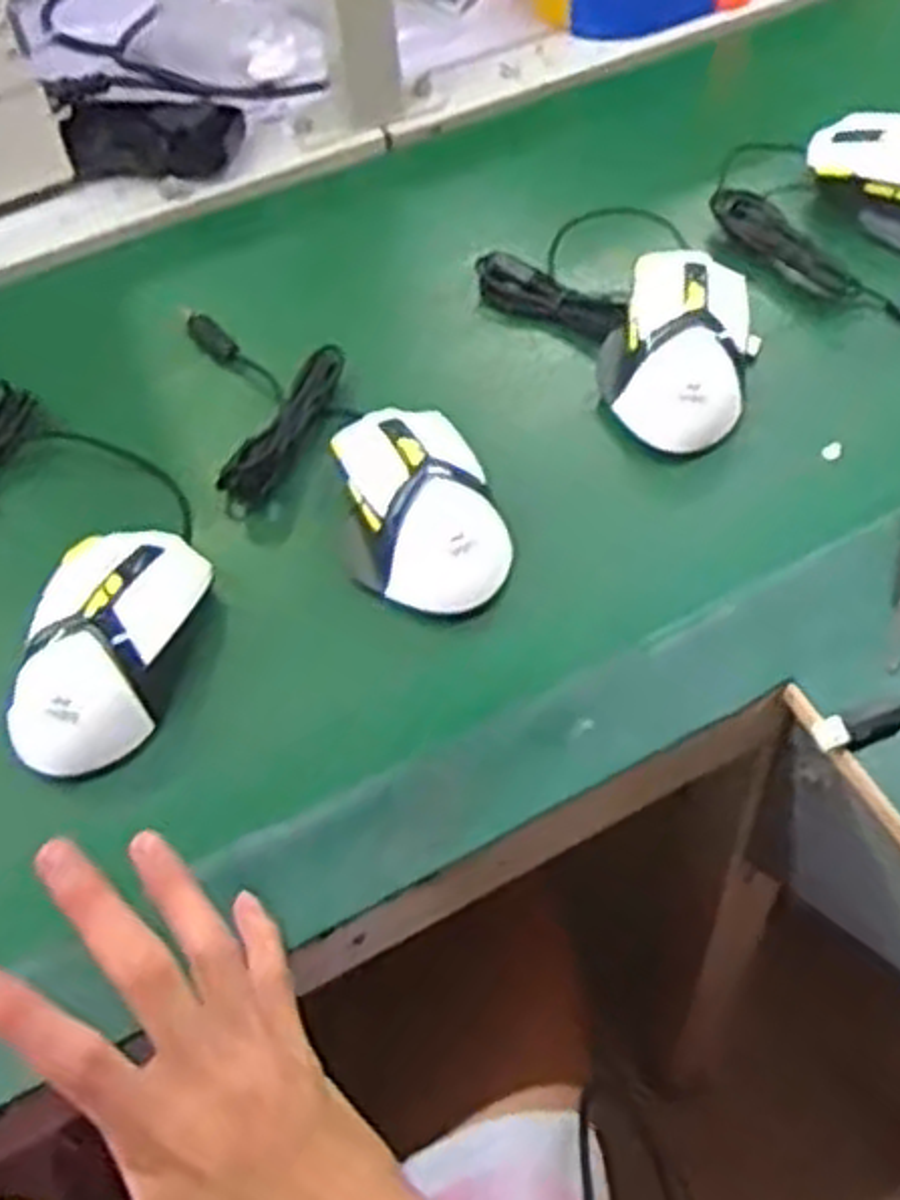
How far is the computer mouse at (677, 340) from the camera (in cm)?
64.8
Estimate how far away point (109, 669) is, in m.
0.54
